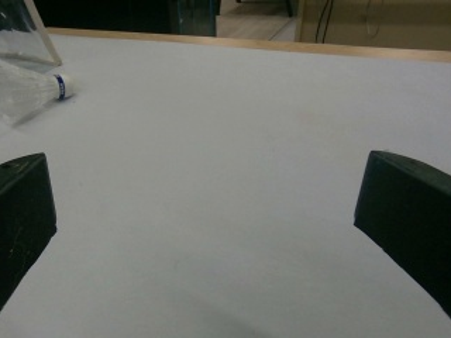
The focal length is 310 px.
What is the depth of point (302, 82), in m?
0.320
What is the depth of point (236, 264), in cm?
16.3
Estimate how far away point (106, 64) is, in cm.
42.3
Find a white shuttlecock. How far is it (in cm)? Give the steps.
Position in the image: (26, 89)
Endpoints: (23, 118), (33, 72)
Size in the image = sqrt((33 - 23)^2 + (118 - 72)^2) = 47 px
Physical size: about 5.0 cm
Distance = focal length * physical size / size in the image = 310 * 5.0 / 47 = 33.0 cm
